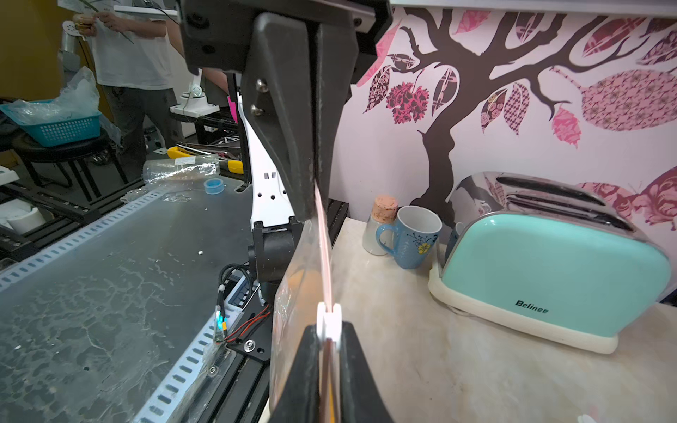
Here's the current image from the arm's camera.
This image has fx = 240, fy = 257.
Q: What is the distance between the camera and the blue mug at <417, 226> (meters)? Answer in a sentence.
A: The camera is 0.464 m from the blue mug at <417, 226>.
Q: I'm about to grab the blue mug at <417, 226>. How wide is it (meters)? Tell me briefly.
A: Best guess: 0.115 m.
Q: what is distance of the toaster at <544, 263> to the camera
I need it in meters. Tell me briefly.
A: Looks like 0.332 m.
